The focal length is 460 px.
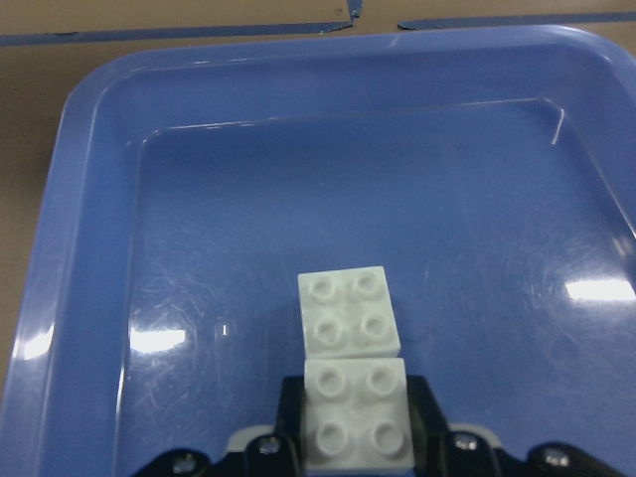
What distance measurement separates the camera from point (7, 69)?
256mm

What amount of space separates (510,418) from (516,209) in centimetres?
9.3

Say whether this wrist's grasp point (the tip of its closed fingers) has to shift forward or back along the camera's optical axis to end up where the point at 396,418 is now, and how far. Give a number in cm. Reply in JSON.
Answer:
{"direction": "back", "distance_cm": 2.3}

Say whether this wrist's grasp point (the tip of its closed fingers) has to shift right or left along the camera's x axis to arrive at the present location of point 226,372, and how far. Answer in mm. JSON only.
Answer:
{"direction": "left", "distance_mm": 46}

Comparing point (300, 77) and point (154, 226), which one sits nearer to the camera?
point (154, 226)

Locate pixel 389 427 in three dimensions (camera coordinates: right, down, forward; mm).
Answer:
(20, 55, 135)

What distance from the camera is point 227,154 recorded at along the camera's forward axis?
22.3 centimetres

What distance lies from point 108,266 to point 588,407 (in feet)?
0.606

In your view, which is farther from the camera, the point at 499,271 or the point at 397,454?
the point at 499,271

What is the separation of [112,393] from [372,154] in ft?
0.494

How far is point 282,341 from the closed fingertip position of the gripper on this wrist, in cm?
3.5

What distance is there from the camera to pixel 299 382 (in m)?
0.153

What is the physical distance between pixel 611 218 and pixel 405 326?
0.111 metres

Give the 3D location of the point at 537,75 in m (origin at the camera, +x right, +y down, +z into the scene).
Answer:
(0.112, -0.084, 0.238)

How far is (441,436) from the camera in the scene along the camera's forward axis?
11.8 cm

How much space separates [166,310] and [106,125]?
3.45 inches

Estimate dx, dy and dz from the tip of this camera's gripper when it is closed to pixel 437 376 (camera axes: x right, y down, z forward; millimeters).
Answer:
(31, -7, 9)

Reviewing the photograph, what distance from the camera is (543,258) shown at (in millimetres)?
196

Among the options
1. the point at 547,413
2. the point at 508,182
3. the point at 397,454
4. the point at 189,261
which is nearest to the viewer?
the point at 397,454

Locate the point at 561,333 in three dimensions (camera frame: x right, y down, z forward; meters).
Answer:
(0.093, 0.037, 0.178)

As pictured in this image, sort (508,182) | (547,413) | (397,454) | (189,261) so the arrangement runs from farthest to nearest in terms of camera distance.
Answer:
1. (508,182)
2. (189,261)
3. (547,413)
4. (397,454)

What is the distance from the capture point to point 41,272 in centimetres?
15.5

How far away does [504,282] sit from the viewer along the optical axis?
0.189m

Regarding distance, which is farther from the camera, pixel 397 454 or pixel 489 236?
pixel 489 236

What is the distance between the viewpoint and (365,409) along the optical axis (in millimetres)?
139

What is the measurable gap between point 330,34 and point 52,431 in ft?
0.804

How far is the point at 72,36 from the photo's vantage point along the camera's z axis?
0.272 metres
